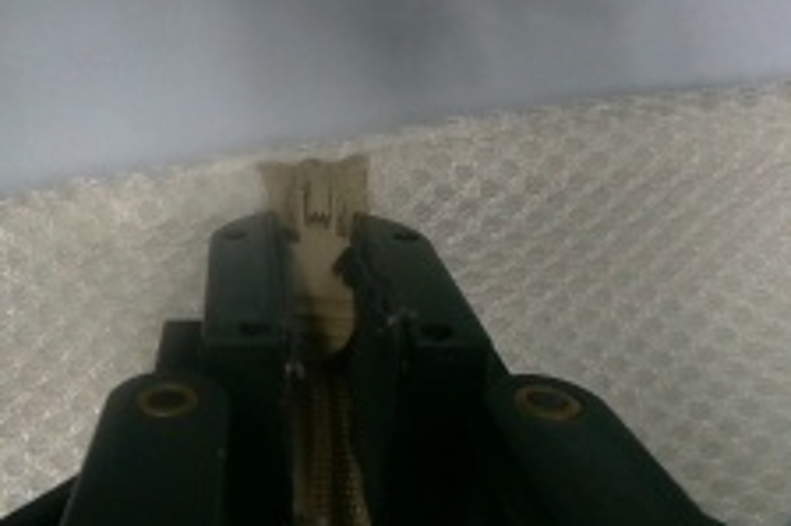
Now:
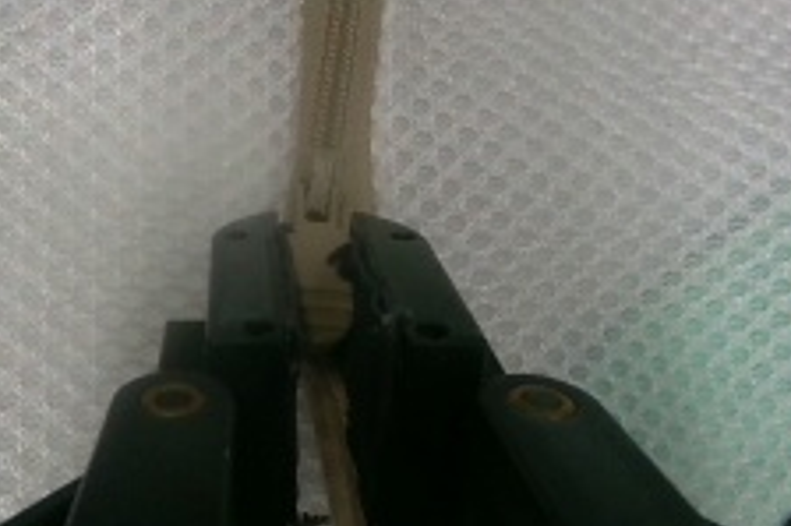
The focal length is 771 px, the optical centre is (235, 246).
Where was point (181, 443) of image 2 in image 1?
on the gripper
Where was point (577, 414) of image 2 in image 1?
on the gripper
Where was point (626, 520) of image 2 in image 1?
on the gripper
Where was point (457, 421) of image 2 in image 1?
on the gripper
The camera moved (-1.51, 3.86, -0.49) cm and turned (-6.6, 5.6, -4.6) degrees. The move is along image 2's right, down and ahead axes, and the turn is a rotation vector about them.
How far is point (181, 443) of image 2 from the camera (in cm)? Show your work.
In image 1: it moves with the camera, so can't triangulate
Estimated depth ≈ 6.2 cm
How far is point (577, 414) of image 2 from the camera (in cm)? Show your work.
In image 1: it moves with the camera, so can't triangulate
Estimated depth ≈ 6.3 cm
